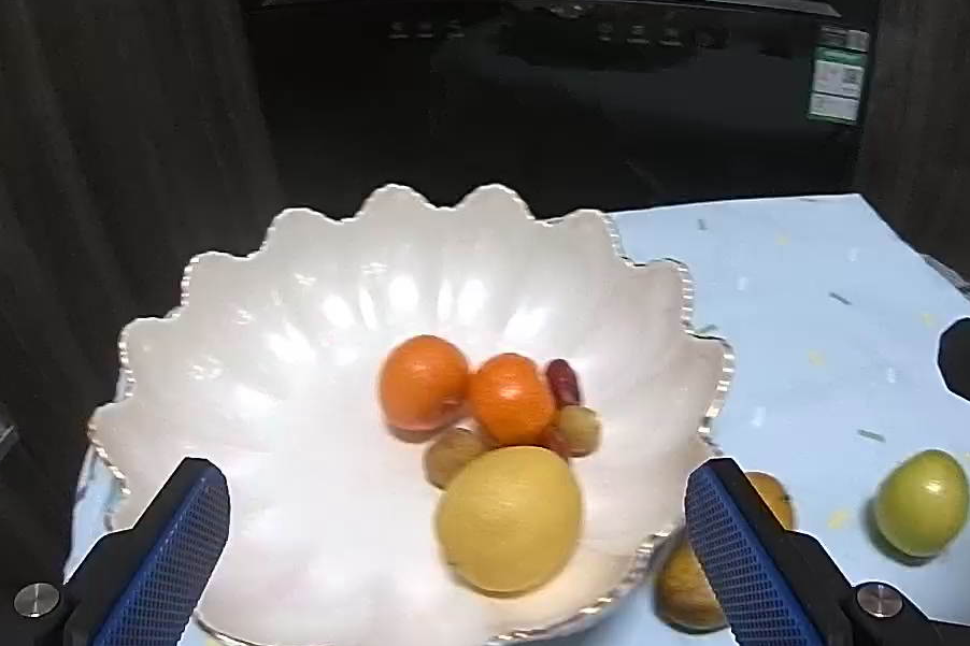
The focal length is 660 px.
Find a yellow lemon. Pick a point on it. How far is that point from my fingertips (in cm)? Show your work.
Where the fingertips would meet: at (453, 462), depth ≈ 13.1 cm
Yellow lemon: at (509, 515), depth ≈ 22.9 cm
Ahead = object depth - fingertip depth = 22.9 - 13.1 = 9.8 cm
Right of the fingertips ≈ 2.0 cm
Down from the fingertips ≈ 4.6 cm
Total distance = √(ahead² + right² + down²) = √(9.8² + 2.0² + 4.6²) = 11.0 cm
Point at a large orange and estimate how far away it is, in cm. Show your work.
Position in the image: (509, 389)
Edge pixels: (479, 422), (545, 378)
Span in the image = √((545 - 479)² + (422 - 378)²) = 79 px
Physical span ≈ 3.6 cm
Distance = focal length × physical span / span in the image = 660 × 3.6 / 79 = 30.1 cm
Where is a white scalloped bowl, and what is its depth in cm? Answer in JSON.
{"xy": [258, 374], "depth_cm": 34.6}
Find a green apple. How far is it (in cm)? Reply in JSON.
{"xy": [922, 505], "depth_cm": 21.9}
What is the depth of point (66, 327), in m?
0.503
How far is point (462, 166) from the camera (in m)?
0.640
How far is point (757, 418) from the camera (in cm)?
31.6
